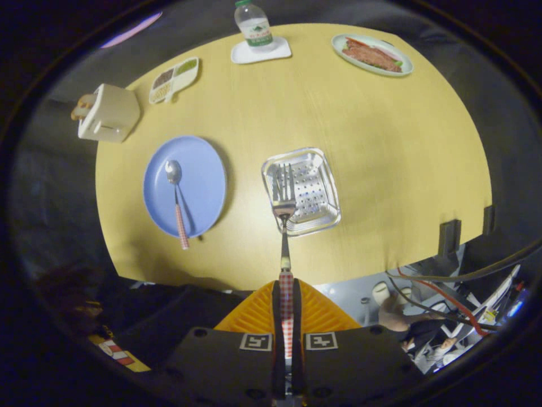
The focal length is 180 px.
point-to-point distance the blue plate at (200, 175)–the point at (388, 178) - 33.7 centimetres.
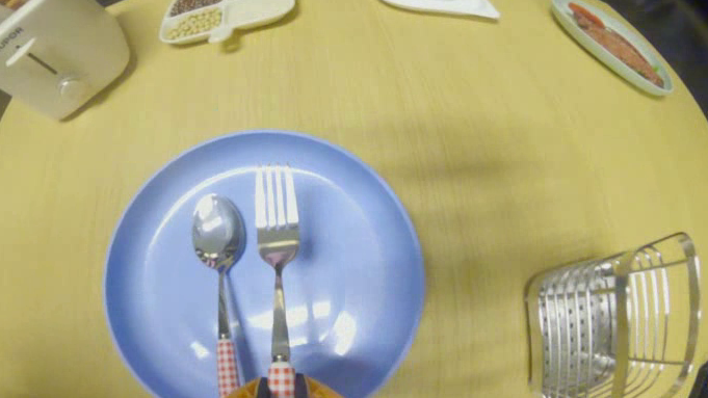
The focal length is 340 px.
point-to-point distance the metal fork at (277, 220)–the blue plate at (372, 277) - 7.0 centimetres.
